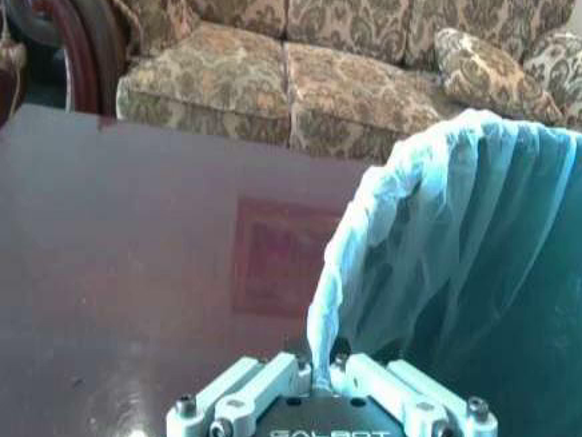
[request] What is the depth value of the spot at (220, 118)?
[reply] The camera is 132.2 centimeters from the spot at (220, 118).
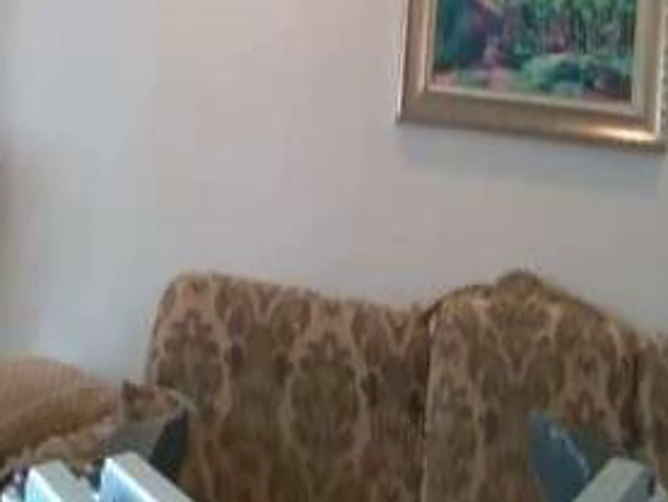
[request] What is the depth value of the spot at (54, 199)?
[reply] The camera is 241.3 centimeters from the spot at (54, 199).
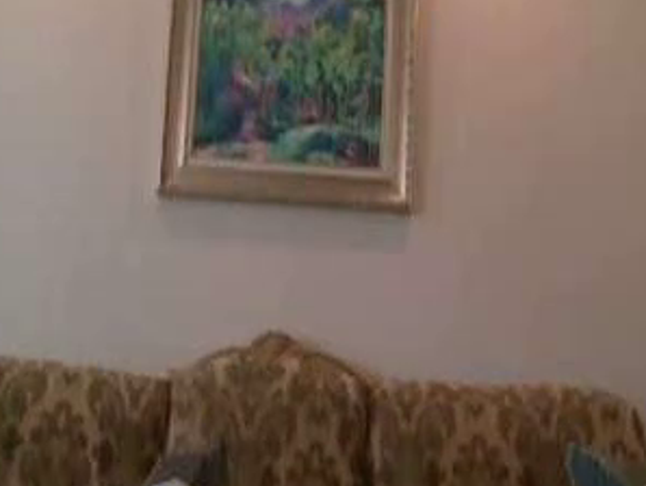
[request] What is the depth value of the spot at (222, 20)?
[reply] The camera is 228.6 centimeters from the spot at (222, 20).
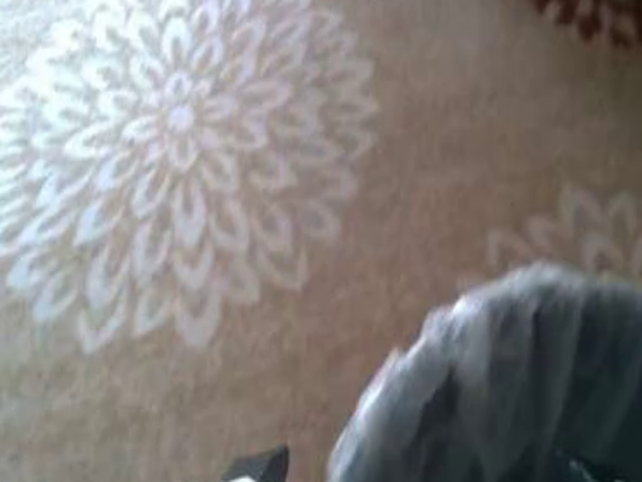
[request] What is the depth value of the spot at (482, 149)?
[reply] The camera is 66.7 centimeters from the spot at (482, 149).
